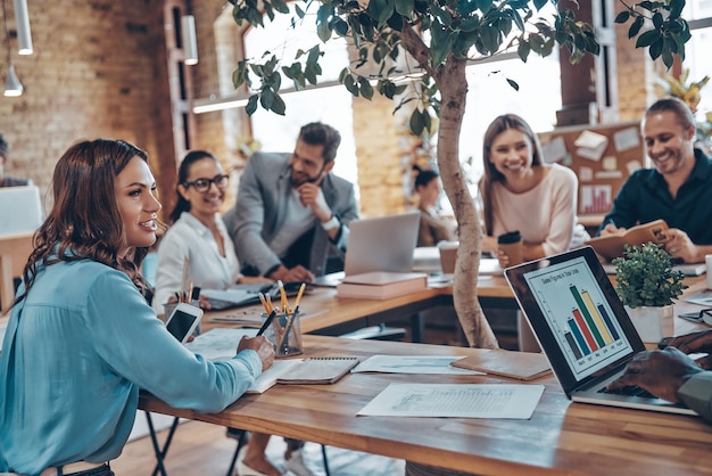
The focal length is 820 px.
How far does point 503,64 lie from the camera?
382 cm

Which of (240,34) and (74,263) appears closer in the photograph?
(74,263)

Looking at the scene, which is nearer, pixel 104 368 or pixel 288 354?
pixel 104 368

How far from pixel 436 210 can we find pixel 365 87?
13.9 feet

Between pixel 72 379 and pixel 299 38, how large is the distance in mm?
1112

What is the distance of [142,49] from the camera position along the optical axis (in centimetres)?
1032

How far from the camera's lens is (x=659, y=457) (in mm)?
1229

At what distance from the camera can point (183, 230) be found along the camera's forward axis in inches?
136

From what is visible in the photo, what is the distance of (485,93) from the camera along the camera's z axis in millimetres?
8523

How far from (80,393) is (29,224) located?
4.75 m

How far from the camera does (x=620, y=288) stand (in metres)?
2.05

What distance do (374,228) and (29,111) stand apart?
6.80 m

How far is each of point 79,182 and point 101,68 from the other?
8601 mm

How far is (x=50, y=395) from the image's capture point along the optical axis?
167cm

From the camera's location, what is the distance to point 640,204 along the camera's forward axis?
3.77 metres

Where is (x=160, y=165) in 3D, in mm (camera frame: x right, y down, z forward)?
(-2468, -914, 10320)

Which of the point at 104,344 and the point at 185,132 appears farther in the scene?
the point at 185,132

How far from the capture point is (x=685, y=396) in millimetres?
1376

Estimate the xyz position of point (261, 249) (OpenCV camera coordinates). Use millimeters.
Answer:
(-447, 56, 3836)

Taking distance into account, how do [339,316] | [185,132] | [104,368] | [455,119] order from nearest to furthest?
[104,368], [455,119], [339,316], [185,132]

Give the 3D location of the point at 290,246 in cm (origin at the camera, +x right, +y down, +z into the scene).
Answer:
(-34, 4, 426)

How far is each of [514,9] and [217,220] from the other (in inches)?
87.3

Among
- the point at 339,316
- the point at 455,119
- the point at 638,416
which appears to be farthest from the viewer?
the point at 339,316
